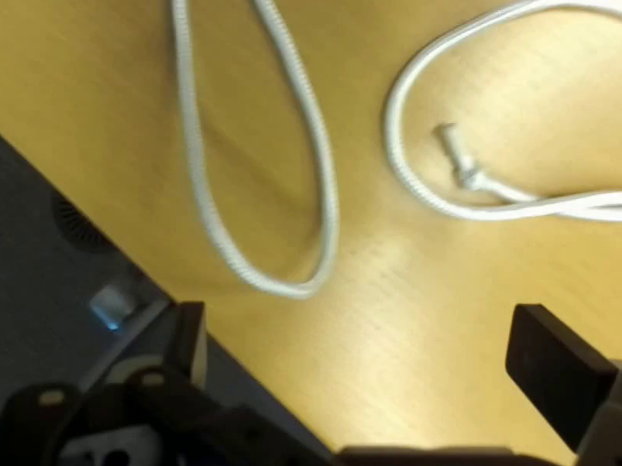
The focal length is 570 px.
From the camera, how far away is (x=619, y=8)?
0.246 meters

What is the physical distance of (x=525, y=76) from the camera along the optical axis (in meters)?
0.254

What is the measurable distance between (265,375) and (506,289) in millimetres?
122

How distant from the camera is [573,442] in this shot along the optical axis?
0.137 metres

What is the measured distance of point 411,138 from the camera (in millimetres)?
259

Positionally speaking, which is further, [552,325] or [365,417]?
[365,417]

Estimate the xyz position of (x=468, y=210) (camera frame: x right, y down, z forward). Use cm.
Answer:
(6.9, -1.0, 26.2)

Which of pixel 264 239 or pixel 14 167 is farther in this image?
pixel 14 167

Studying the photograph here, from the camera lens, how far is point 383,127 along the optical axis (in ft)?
0.849

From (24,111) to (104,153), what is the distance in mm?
43

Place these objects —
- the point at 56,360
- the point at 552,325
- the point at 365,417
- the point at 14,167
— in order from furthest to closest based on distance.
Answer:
the point at 56,360, the point at 14,167, the point at 365,417, the point at 552,325

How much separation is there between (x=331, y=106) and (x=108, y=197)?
0.114 m

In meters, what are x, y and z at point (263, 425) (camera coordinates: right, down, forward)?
(-0.008, 0.032, 0.092)

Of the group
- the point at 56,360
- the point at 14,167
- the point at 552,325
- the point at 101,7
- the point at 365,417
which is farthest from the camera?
the point at 56,360

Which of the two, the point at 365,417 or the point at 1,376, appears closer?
the point at 365,417

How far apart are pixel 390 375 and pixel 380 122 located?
0.122 meters

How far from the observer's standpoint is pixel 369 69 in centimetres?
25.4

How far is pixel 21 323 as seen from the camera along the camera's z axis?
1384 millimetres

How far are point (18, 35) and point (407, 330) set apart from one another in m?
0.228

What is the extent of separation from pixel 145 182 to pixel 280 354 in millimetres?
107

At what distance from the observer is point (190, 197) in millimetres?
266

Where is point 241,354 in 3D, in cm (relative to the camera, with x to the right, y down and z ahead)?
(-3.5, 6.1, 28.1)

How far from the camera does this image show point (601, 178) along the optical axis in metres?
0.262
